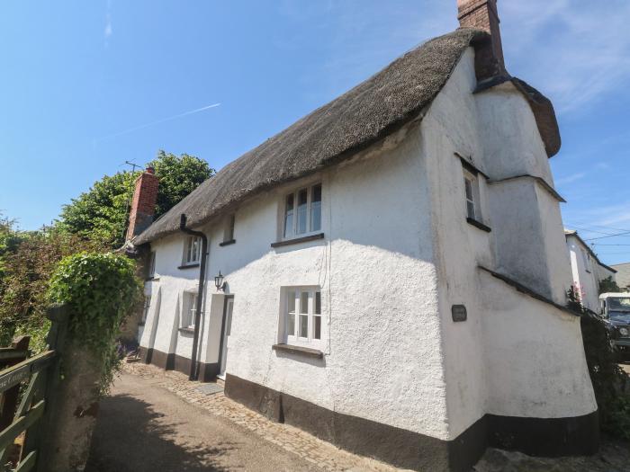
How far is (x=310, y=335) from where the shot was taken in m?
6.09

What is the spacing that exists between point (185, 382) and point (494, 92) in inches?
421

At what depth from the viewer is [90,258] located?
12.2 ft

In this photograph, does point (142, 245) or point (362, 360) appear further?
point (142, 245)

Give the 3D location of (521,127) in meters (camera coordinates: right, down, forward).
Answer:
(4.37, -2.30, 6.64)

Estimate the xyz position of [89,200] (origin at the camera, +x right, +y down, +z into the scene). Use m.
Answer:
(-16.01, -2.56, 22.28)

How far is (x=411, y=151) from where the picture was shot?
5148 mm

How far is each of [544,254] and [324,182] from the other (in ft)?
14.4

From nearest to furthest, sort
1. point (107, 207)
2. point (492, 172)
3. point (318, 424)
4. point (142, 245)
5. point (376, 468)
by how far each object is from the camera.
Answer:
1. point (376, 468)
2. point (318, 424)
3. point (492, 172)
4. point (142, 245)
5. point (107, 207)

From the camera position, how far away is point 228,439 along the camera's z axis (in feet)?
17.2

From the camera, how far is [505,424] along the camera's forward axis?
4.95 metres

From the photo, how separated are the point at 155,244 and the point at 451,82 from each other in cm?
1238

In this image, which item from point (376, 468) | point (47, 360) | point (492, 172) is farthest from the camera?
point (492, 172)

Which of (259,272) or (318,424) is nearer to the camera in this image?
(318,424)

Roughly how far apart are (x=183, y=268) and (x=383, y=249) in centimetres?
807

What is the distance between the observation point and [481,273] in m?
5.61

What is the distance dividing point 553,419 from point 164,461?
5.74 meters

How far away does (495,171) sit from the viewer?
6766 millimetres

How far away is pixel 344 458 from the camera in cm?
471

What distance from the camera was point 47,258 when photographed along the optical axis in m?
6.07

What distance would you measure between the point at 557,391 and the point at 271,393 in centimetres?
494

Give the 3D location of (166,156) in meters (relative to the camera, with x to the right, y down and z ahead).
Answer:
(-11.61, -6.17, 24.45)

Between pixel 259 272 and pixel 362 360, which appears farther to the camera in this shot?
pixel 259 272
